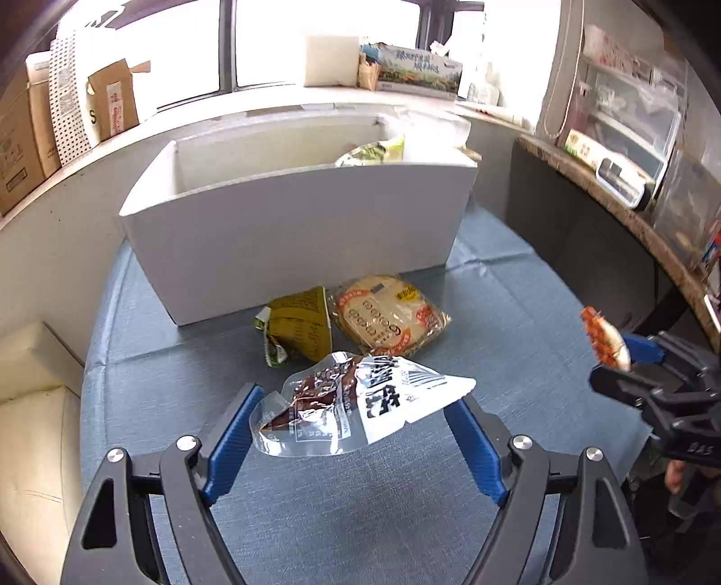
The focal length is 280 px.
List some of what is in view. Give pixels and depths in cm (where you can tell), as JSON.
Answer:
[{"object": "cream seat", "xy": [32, 450]}, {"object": "round cracker pack", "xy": [388, 313], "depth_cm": 22.4}, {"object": "olive-green packet", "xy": [302, 331], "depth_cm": 19.3}, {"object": "white box", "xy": [293, 234], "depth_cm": 19.5}]

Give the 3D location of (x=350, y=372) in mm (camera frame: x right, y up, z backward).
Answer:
(-2, -27, -120)

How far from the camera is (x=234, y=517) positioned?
0.13m

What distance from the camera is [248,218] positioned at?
0.561 feet

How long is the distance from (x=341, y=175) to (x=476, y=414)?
0.16 m

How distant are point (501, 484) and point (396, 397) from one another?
0.06 meters

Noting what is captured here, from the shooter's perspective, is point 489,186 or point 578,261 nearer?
point 489,186

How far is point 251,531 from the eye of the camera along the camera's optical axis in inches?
4.95

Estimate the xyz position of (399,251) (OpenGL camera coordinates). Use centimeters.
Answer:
(4.0, 5.7, -25.2)

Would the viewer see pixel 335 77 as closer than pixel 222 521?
No

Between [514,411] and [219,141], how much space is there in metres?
0.43

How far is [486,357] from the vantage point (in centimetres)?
22.3

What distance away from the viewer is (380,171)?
0.18 metres

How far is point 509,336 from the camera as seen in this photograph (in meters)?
0.24

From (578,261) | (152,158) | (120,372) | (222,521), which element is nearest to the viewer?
(222,521)

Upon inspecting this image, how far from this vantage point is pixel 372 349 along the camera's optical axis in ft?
0.69

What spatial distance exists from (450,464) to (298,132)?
395mm

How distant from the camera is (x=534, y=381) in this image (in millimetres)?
209
